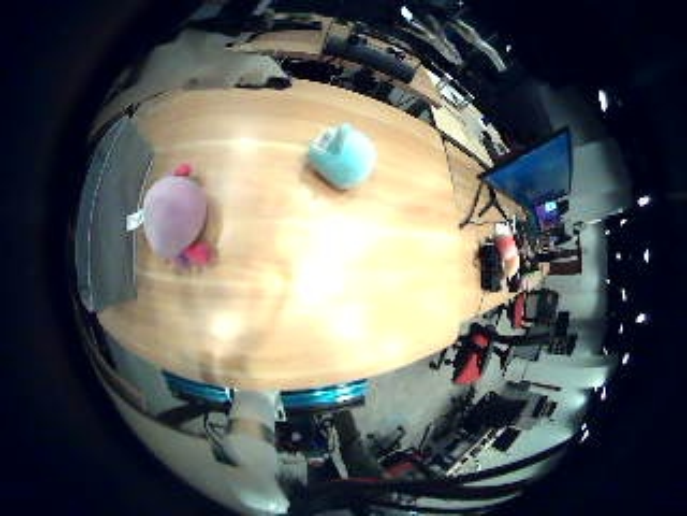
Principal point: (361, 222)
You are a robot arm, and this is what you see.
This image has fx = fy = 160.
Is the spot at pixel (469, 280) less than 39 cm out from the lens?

No

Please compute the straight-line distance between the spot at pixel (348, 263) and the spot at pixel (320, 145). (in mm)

Approximately 212 mm

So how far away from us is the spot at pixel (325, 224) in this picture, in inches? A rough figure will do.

Approximately 12 in

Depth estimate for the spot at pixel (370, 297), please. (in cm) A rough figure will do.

Approximately 31 cm

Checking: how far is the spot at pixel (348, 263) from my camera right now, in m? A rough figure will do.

Approximately 0.30 m

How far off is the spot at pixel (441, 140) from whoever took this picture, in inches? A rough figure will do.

Approximately 20 in

